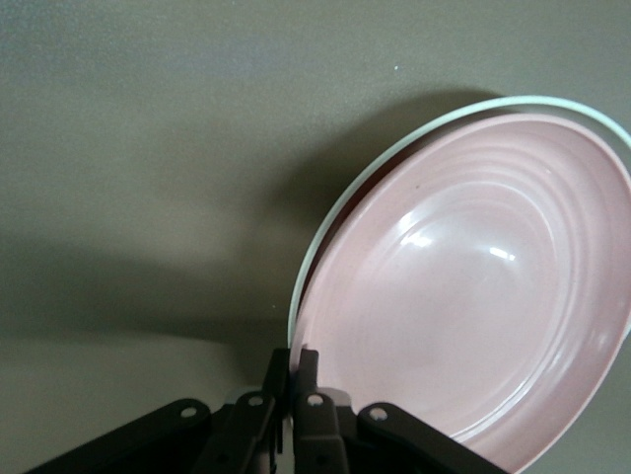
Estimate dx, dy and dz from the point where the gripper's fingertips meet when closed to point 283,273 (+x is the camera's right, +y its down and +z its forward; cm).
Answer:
(-0.6, -4.8, 1.3)

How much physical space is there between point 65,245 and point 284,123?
0.328 feet

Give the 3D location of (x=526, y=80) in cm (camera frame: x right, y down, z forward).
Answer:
(9.5, -7.3, 17.2)

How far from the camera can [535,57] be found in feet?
0.555

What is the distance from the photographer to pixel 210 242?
164 mm

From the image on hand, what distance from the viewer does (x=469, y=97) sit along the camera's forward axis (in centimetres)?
16.8

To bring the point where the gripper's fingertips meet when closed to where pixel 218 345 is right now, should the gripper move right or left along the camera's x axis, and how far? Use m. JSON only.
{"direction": "left", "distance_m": 0.038}

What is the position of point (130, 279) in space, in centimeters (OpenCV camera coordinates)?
(-8.0, 1.6, 16.2)

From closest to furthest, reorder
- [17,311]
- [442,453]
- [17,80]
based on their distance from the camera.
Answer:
[442,453] → [17,80] → [17,311]

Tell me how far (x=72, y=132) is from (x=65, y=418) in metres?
0.132

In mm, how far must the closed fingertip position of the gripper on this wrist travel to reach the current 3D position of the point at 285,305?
37

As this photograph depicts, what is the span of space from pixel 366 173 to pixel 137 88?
93 mm

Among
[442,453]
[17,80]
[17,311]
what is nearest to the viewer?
[442,453]

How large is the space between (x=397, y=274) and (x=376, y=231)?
26mm

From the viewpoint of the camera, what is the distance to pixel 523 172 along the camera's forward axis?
169 mm

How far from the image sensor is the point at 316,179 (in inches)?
6.50

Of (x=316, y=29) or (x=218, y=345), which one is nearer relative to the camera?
(x=316, y=29)

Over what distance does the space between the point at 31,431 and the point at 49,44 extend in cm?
16.7

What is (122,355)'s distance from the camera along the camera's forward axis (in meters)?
0.173

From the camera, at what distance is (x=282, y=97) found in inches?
5.92

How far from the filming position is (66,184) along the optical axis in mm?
143

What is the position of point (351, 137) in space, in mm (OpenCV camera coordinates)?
(14, -44, 162)

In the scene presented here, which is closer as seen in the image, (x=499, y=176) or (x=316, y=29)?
(x=316, y=29)

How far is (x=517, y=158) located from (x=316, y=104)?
0.089 meters

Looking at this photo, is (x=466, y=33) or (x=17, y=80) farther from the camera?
(x=466, y=33)

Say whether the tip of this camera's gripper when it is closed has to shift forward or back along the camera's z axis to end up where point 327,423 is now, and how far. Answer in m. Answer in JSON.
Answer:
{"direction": "back", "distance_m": 0.056}

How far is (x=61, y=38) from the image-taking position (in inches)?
5.02
